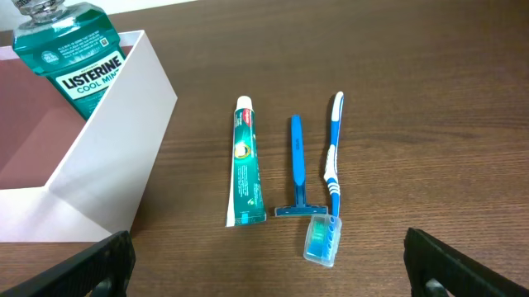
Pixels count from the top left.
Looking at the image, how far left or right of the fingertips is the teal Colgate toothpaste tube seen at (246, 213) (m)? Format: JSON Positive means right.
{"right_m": -0.013}
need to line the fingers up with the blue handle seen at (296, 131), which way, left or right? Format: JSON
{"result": "right"}
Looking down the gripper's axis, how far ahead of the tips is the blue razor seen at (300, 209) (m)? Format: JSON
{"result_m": 0.110}
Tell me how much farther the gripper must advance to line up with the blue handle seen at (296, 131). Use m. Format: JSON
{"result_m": 0.180}
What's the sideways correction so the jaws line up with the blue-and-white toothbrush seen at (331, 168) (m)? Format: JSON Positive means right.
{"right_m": 0.061}
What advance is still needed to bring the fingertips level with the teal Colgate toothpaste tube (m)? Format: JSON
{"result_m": 0.108}
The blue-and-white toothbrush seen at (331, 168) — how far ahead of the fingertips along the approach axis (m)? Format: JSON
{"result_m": 0.138}
